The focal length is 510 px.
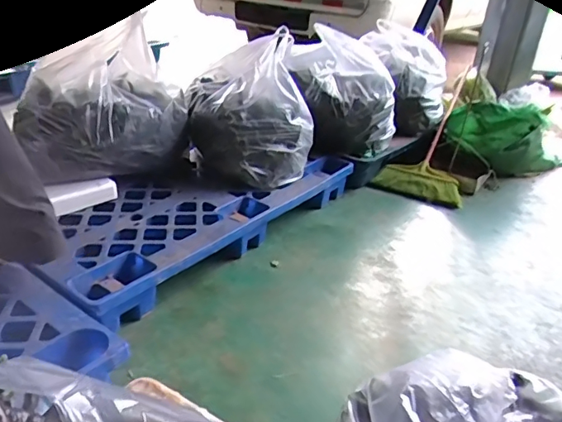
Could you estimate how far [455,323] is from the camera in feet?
4.702

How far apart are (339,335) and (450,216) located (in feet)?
2.723

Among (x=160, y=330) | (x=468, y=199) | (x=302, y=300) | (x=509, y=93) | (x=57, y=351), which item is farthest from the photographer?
(x=509, y=93)

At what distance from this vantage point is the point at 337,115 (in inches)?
77.31

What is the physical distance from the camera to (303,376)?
120.4cm

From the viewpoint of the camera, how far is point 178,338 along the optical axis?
50.70 inches

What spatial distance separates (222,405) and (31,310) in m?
0.476

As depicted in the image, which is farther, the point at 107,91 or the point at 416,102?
the point at 416,102

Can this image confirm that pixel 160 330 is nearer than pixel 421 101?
Yes

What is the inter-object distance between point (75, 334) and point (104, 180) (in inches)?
25.05

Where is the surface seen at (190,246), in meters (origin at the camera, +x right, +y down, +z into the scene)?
(-0.251, 0.097, 1.408)

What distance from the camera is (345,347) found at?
1.331 meters

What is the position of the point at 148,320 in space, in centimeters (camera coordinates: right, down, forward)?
(-34.7, 28.6, 133.0)

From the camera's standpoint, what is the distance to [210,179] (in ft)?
5.991

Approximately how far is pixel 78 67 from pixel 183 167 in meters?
0.478

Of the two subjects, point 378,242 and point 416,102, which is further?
point 416,102

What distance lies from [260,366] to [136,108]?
84.7 cm

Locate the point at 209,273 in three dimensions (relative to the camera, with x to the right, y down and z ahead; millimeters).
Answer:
(-218, 190, 1549)

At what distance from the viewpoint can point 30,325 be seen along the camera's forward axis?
1106 mm

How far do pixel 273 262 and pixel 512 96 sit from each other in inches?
58.45

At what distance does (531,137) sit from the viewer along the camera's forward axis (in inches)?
85.99

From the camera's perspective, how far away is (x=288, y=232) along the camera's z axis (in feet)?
5.861

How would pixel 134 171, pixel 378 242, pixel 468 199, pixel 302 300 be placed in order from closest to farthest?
pixel 302 300 → pixel 134 171 → pixel 378 242 → pixel 468 199
